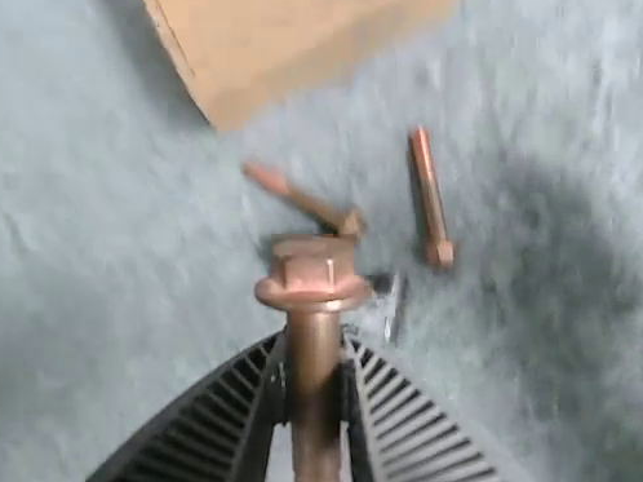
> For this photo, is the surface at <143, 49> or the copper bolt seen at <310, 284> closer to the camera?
copper bolt seen at <310, 284>
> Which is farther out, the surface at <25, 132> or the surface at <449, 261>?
surface at <25, 132>
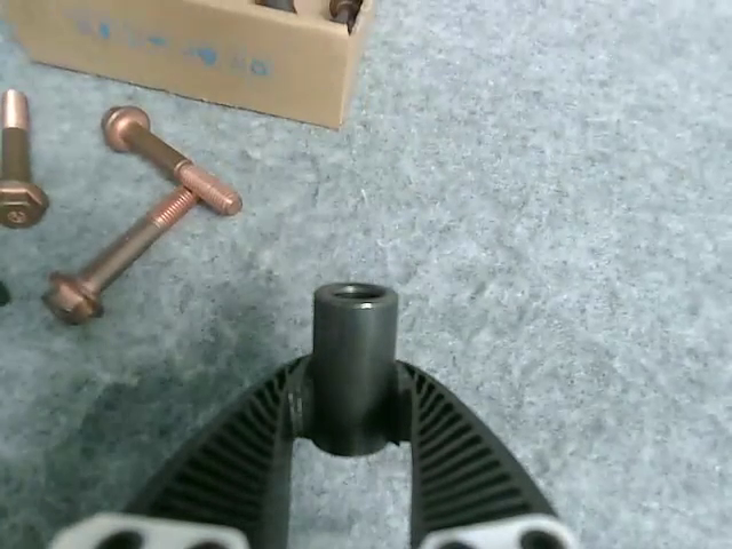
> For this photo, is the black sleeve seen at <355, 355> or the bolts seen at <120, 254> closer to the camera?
black sleeve
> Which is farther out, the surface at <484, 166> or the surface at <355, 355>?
surface at <484, 166>
